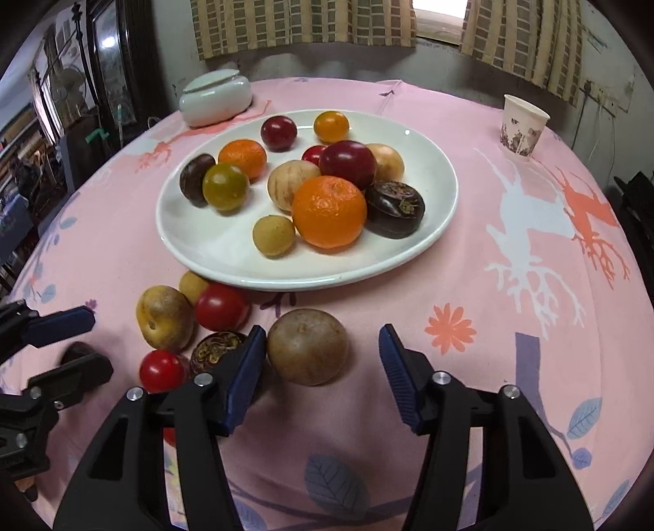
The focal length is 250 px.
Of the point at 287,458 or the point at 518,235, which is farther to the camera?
the point at 518,235

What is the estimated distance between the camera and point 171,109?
3.529 feet

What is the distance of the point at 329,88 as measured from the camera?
0.40 metres

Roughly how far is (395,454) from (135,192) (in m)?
0.37

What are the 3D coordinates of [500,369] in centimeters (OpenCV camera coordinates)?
(10.7, 6.2, 11.5)

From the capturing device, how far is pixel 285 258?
16.3cm

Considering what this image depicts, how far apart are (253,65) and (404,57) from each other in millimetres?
645

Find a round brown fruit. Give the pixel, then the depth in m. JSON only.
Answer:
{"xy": [309, 347], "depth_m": 0.109}

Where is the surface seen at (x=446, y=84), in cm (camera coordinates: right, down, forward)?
(45.6, -67.9, 66.5)

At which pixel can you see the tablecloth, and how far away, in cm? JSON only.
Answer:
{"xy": [510, 326], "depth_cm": 12.9}

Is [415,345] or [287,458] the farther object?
[415,345]

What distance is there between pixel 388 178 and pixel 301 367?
0.15 m

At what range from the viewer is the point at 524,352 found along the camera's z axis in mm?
117

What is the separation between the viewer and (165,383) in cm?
10.5

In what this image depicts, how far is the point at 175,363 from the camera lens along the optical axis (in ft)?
0.38

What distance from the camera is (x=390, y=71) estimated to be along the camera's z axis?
0.71 metres

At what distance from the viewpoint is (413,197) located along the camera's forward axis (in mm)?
157

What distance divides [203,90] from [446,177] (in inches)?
15.45

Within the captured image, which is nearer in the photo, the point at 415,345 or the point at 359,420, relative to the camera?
the point at 359,420

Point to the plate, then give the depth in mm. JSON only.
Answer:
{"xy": [285, 281], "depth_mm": 119}
